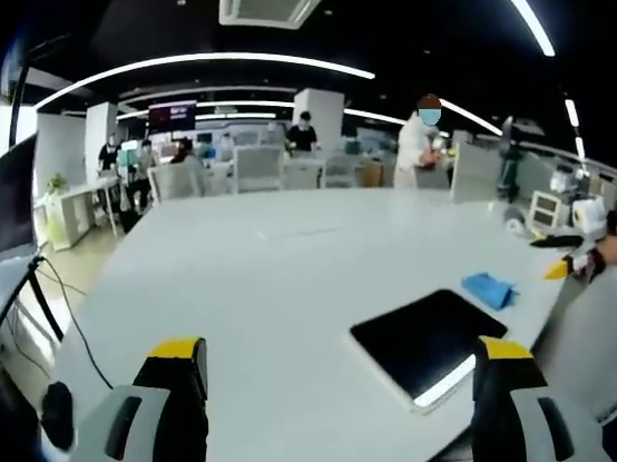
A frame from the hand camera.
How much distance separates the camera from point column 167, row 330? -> I'd say 29.2 centimetres.
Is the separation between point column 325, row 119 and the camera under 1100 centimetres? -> yes
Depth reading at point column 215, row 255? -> Somewhere near 53.5 centimetres.
